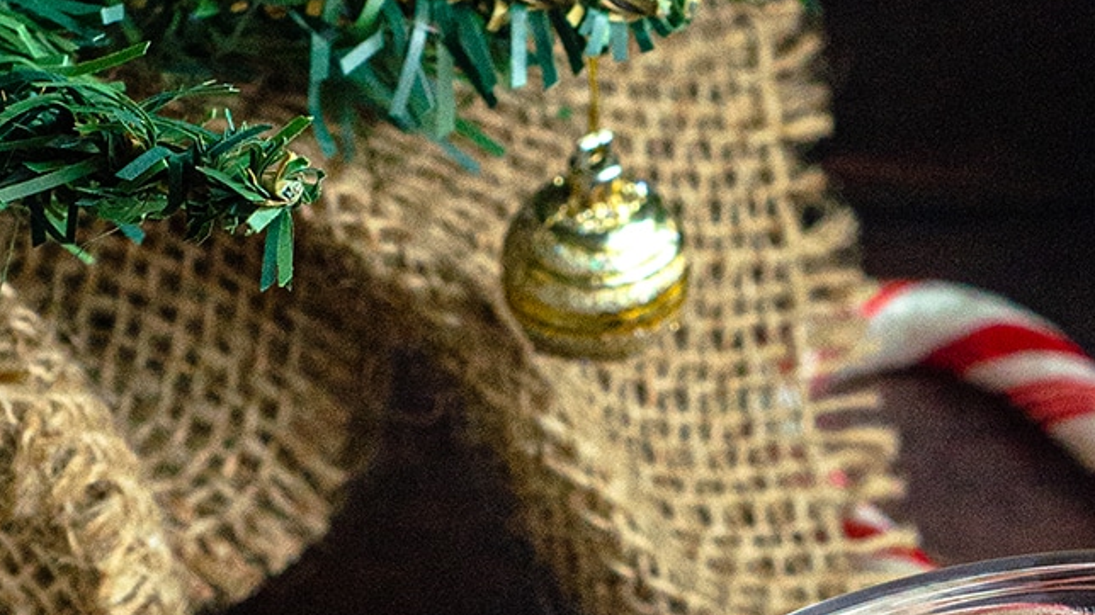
Input: Compute the depth difference, point [1089, 89] minus the hanging gold ornament at pixel [592, 255]. In cm, please.
Output: Around 10.5cm
Input: please estimate depth for point [1055, 51]
In cm, please.
Output: Around 60.5cm
Input: How far is point [534, 304] to the hanging gold ornament at pixel [592, 255]? In cm, please.
Output: Around 0.7cm
Input: How far does the camera sit from point [765, 294]? In cm, please.
Output: Around 54.2cm
Input: Tell me if point [534, 304] is nearer to the camera than 96cm. True or false?
Output: True
Input: How far is point [765, 294] to point [1055, 51]? In cm, please.
Output: Around 7.6cm
